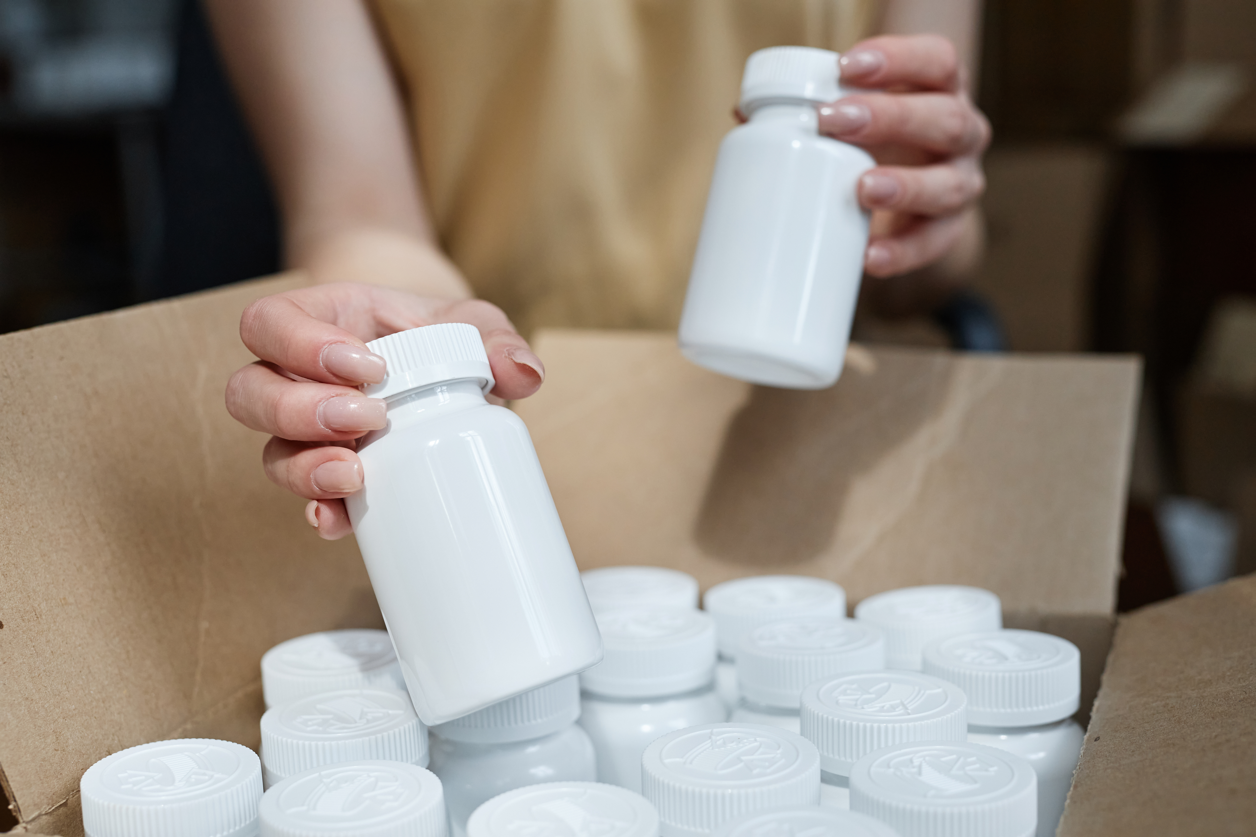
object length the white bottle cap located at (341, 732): 2 inches
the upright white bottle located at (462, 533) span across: 2 inches
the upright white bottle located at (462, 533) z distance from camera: 18 inches
